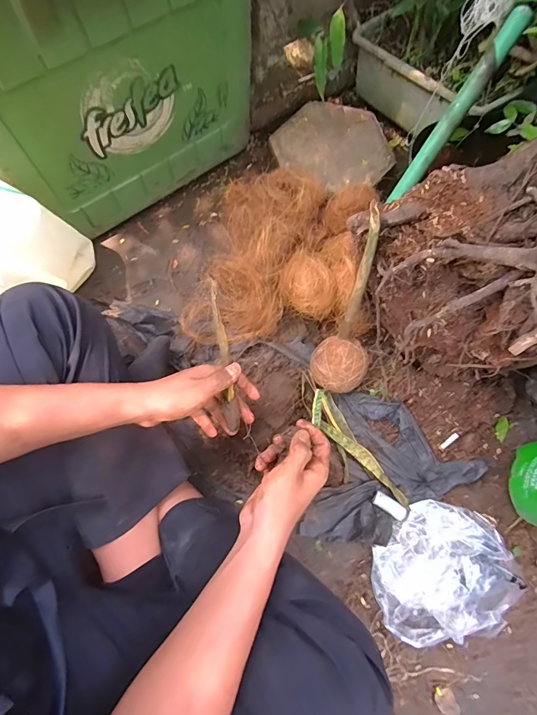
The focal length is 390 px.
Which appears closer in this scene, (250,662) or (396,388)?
(250,662)

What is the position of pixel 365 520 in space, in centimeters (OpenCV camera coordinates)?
(14.5, 24.4, 58.5)

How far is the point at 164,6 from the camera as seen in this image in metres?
0.469

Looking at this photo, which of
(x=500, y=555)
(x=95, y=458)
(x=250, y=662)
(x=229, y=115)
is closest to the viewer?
(x=250, y=662)

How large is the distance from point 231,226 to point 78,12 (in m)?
0.292

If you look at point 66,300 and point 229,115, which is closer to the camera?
point 66,300

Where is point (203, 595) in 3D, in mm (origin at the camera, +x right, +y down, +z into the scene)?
(-62, 229, 377)

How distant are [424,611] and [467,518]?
0.147 m

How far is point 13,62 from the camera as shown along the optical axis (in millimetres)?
420

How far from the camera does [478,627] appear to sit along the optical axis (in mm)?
517

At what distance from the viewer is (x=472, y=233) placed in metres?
0.431

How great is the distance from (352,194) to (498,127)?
0.233 metres

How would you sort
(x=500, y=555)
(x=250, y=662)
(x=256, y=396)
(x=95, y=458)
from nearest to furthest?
(x=250, y=662), (x=95, y=458), (x=256, y=396), (x=500, y=555)

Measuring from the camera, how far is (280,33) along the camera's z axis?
0.731 meters

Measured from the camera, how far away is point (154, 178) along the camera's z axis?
668mm

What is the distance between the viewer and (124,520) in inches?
18.39

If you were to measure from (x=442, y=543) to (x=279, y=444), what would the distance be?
1.095 ft

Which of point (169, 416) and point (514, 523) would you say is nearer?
point (169, 416)

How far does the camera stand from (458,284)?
490 millimetres

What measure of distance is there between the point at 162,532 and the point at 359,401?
34.5 centimetres

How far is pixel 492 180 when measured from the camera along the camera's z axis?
1.339 ft

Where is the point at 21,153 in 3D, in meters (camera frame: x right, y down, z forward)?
(-0.311, -0.258, 0.500)

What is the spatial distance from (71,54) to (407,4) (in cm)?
53.6
